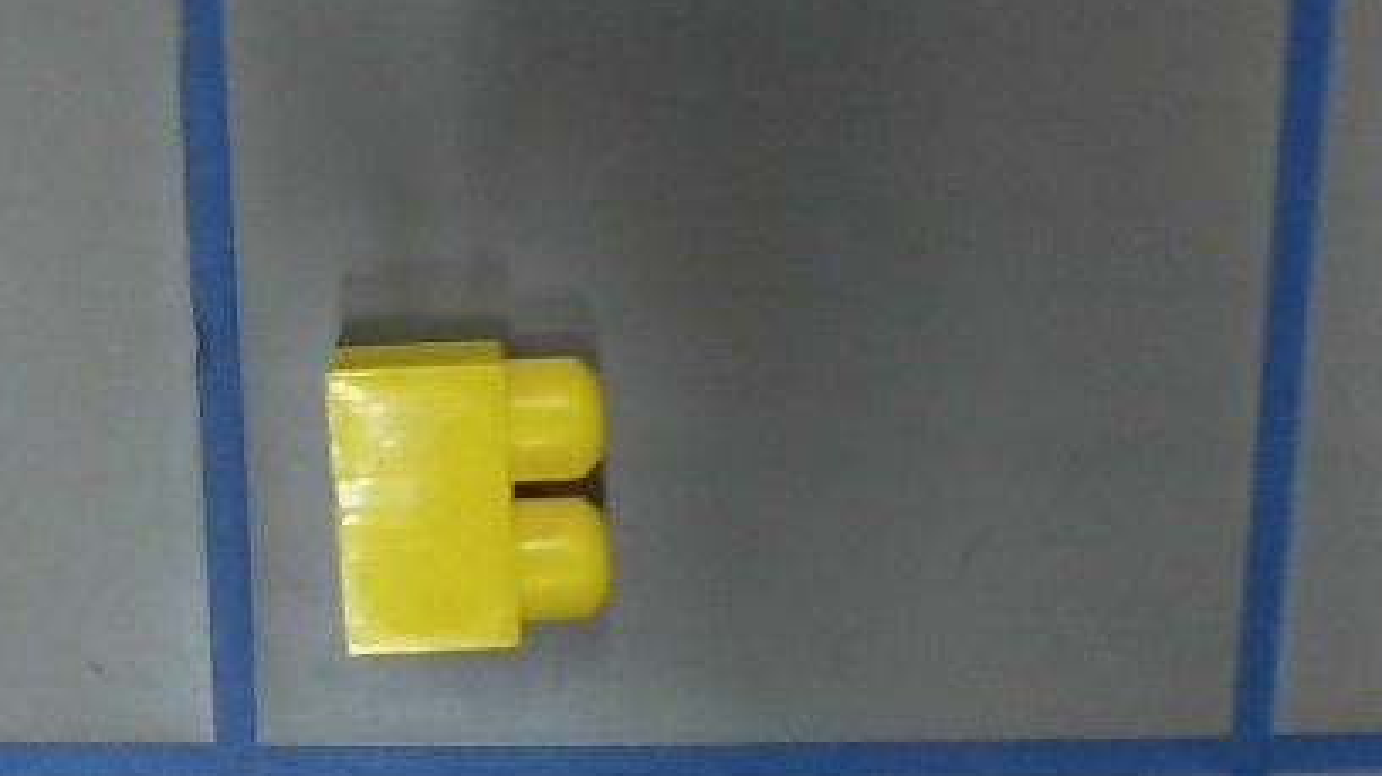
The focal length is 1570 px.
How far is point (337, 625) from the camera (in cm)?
36.4
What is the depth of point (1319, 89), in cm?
34.1
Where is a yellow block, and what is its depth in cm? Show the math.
Pixel: (435, 425)
Edges: (460, 344), (477, 649)
Span in pixels = sqrt((477 - 460)^2 + (649 - 344)^2) = 305 px
Physical span: about 6.5 cm
Depth = focal length * physical span / span in pixels = 1570 * 6.5 / 305 = 33.5 cm
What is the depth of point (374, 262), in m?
0.346
